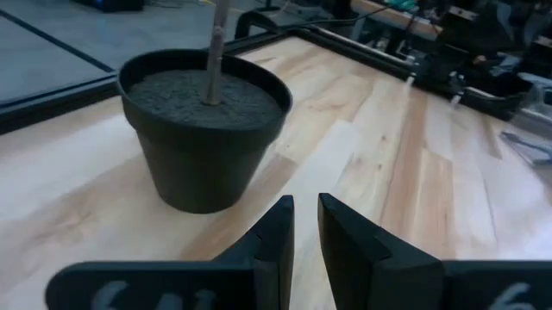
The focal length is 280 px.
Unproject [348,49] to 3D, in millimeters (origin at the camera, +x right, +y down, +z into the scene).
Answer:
(176, -276, 705)

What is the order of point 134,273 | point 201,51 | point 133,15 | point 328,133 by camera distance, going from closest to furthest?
point 134,273 < point 201,51 < point 328,133 < point 133,15

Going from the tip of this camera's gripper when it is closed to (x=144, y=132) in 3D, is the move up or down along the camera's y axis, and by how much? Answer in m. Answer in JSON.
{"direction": "up", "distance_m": 0.035}

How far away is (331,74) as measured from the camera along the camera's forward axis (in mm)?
578

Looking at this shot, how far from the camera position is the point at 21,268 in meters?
0.172

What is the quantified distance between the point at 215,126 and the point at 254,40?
45.5 centimetres

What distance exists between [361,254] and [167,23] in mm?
3814

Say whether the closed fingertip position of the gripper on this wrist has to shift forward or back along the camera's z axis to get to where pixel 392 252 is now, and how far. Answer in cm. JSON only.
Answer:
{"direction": "back", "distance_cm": 4.9}

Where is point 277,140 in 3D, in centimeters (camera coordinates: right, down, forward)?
(-0.2, -2.1, 34.7)

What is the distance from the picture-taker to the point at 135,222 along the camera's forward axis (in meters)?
0.215

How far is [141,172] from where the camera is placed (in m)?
0.254

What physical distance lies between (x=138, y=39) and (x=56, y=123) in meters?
2.928

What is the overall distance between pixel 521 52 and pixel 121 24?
135.55 inches

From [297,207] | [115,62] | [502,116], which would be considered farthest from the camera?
[115,62]

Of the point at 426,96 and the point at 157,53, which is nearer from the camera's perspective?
the point at 157,53

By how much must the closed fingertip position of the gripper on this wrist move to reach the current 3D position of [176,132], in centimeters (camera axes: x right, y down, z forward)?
(-6.9, -3.4, 5.0)

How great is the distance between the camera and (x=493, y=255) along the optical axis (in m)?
0.283

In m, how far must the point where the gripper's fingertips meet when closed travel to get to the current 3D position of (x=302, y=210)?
0.161

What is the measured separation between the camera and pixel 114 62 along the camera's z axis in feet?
7.422

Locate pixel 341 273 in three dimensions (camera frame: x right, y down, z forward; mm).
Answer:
(18, 33, 79)

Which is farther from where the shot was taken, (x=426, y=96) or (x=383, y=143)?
(x=426, y=96)

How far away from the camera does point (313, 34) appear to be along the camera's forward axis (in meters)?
0.732

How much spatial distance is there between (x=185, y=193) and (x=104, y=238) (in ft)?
0.211

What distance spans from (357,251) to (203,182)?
0.151 m

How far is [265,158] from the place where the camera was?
313 mm

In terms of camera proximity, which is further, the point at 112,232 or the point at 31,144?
the point at 31,144

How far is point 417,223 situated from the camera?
0.960 ft
